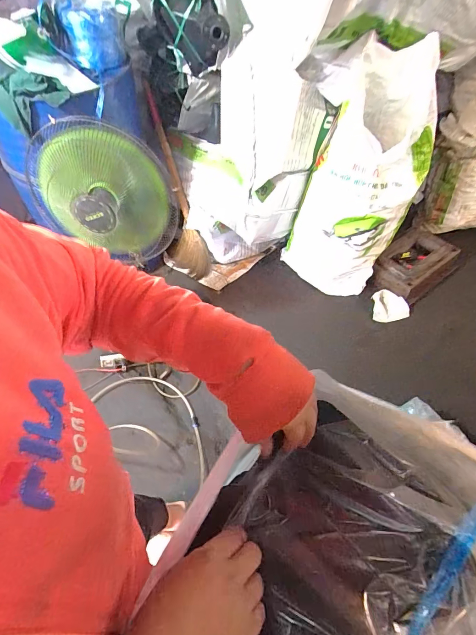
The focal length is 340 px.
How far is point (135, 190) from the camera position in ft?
3.350

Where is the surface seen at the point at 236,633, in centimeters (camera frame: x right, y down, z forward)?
(-0.1, 21.7, 23.6)

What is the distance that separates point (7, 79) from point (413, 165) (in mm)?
1430

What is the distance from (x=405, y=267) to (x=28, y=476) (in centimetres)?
179.7

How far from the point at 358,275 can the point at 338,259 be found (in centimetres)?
15.0

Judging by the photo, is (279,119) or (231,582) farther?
(279,119)

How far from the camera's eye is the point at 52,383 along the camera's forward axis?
223mm

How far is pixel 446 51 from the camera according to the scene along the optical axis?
53.64 inches

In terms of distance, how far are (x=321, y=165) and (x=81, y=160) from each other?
0.927 metres

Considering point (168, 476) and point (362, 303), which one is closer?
point (168, 476)

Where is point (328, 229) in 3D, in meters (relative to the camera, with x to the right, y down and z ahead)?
(0.388, -0.376, 1.469)

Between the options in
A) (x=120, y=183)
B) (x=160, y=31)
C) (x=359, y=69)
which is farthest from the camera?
(x=160, y=31)

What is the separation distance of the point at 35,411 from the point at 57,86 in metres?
1.322

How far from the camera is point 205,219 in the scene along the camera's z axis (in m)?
1.731

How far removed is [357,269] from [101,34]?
4.398ft

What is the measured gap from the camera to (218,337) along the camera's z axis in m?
0.314

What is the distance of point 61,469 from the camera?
19.7 cm

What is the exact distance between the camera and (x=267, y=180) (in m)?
1.364

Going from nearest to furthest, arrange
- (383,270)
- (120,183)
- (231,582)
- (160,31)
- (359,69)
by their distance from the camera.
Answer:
(231,582) < (120,183) < (359,69) < (160,31) < (383,270)

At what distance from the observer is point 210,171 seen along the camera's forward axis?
1623 mm

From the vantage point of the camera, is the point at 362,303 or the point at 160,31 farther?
the point at 362,303

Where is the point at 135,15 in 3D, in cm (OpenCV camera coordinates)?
(-41.1, -121.5, 138.1)

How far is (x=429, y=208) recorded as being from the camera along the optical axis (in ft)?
6.543
